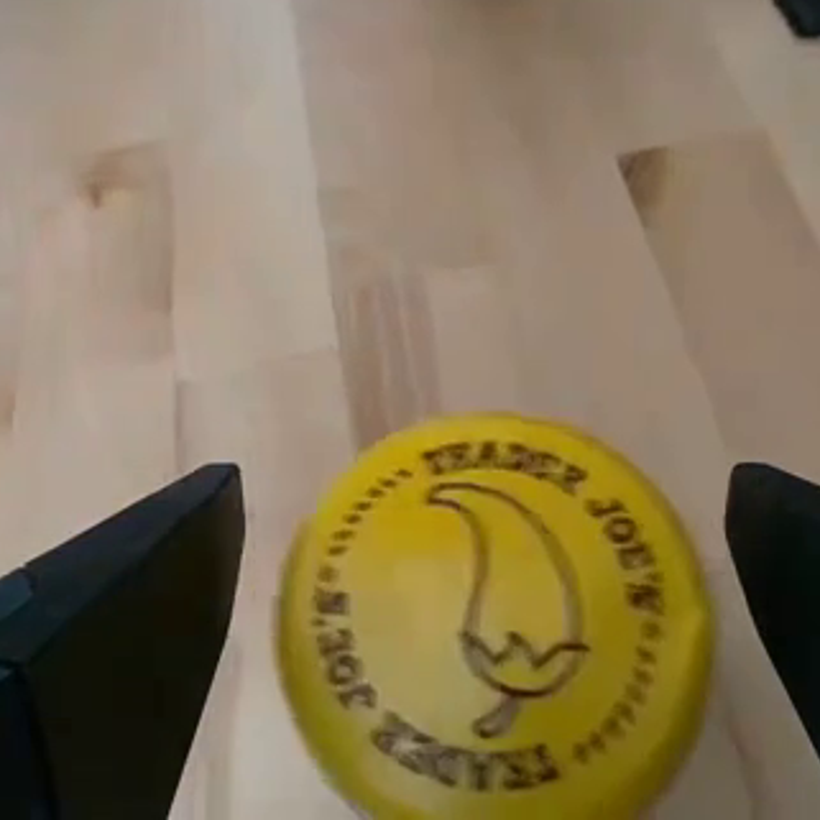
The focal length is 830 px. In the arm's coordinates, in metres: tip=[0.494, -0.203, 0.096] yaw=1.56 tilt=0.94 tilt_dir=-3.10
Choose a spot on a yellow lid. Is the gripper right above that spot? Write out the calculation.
Yellow lid: at (491, 627)
Spot straight below the gripper: (481, 513)
Offset right in the picture: about 0.000 m
Offset up in the picture: about -0.019 m
Picture right, in the arm's axes = (cos(yaw), sin(yaw)) = (cos(1.56), sin(1.56)) = (0.011, 1.000)
Picture up, in the arm's axes = (-sin(yaw), cos(yaw)) = (-1.000, 0.011)
Move = offset right * picture right + offset up * picture up = 0.000 * (0.011, 1.000) + (-0.019) * (-1.000, 0.011) = (0.019, 0.000) m
New position = tip + move = (0.494, -0.203) + (0.019, 0.000) = (0.513, -0.203) m
Distance to move = sqrt(0.019^2 + 0.000^2) = 0.019 m
Lined up (within 0.02 m)? 0.019 < 0.02, so yes
